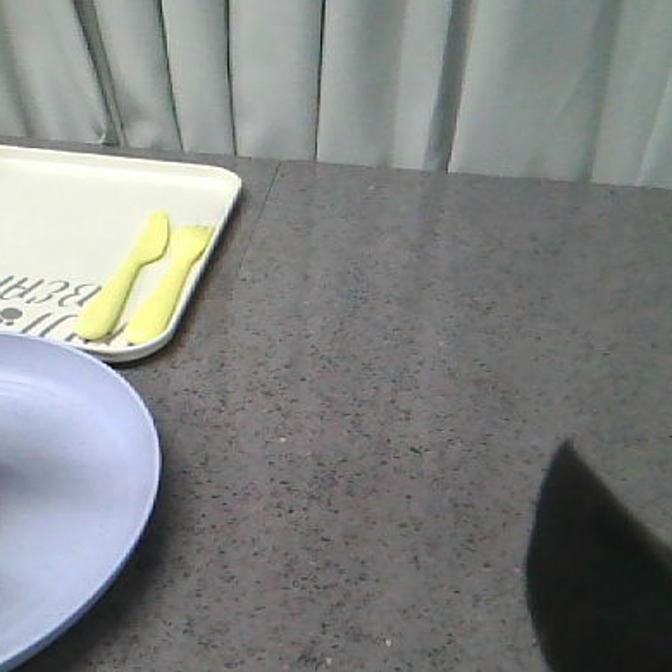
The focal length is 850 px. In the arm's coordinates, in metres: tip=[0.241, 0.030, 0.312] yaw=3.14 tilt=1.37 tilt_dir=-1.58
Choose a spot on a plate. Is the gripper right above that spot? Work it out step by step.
Plate: pixel (68, 429)
Spot straight below the gripper: below the picture
Gap right in the picture ≈ -0.091 m
Gap up in the picture ≈ 0.255 m
Picture right, in the arm's axes = (cos(yaw), sin(yaw)) = (cos(3.14), sin(3.14)) = (-1.000, 0.002)
Picture up, in the arm's axes = (-sin(yaw), cos(yaw)) = (-0.002, -1.000)
Move = gap right × picture right + gap up × picture up = -0.091 × (-1.000, 0.002) + 0.255 × (-0.002, -1.000) = (0.090, -0.255) m
New position = tip + move = (0.241, 0.030) + (0.090, -0.255) = (0.331, -0.225) m
Distance to move = √(0.090² + (-0.255)²) = 0.270 m
Lined up (within 0.02 m)? 0.270 ≥ 0.02, so no
